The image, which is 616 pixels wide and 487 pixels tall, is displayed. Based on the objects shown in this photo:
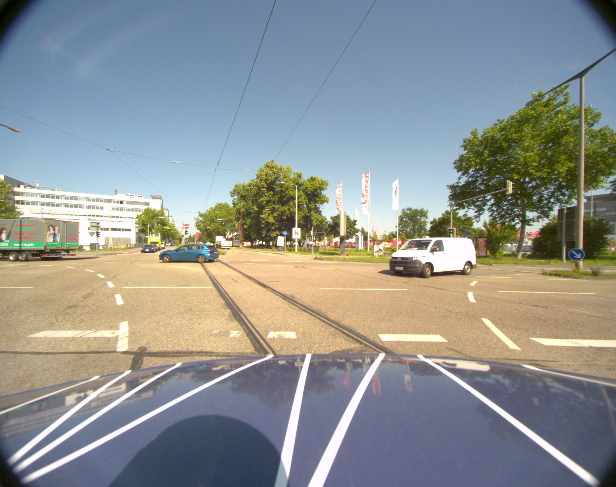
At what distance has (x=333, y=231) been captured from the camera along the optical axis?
1985 inches

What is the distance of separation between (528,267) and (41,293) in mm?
28330

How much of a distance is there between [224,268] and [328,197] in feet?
141

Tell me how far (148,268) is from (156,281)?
214 inches

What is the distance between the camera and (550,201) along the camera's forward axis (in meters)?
20.3

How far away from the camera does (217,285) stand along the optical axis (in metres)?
8.31

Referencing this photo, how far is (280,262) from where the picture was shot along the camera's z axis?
18.7 meters

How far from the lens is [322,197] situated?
50.4 m

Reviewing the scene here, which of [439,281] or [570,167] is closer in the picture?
[439,281]

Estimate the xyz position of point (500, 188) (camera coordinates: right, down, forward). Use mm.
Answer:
(17006, -5116, 19212)

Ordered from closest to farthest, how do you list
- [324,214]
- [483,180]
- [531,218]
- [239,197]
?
[531,218] → [483,180] → [324,214] → [239,197]

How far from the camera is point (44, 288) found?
25.7 feet

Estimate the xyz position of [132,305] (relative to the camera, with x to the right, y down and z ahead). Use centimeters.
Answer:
(-474, 160, 581)

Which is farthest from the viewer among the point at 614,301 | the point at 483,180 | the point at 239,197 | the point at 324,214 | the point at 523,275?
the point at 239,197

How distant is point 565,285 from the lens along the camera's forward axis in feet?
31.7

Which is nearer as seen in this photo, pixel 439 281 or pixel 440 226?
pixel 439 281

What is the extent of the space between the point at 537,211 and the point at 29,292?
35.2m

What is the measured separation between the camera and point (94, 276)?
10.5 m

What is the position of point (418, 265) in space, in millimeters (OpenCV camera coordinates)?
(5139, 941, 10157)

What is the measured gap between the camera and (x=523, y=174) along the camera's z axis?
16.3 metres

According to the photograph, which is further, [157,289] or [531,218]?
[531,218]

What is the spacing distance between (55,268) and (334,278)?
1735 centimetres

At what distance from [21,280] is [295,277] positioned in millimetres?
11880
